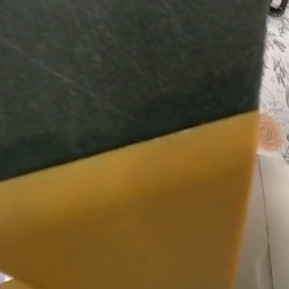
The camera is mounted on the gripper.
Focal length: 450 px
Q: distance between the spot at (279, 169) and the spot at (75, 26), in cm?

4.9 cm

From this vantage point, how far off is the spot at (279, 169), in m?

0.078 m

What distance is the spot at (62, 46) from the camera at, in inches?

1.7 in

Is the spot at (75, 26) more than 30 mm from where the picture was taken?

yes

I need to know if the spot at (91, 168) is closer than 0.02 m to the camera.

no

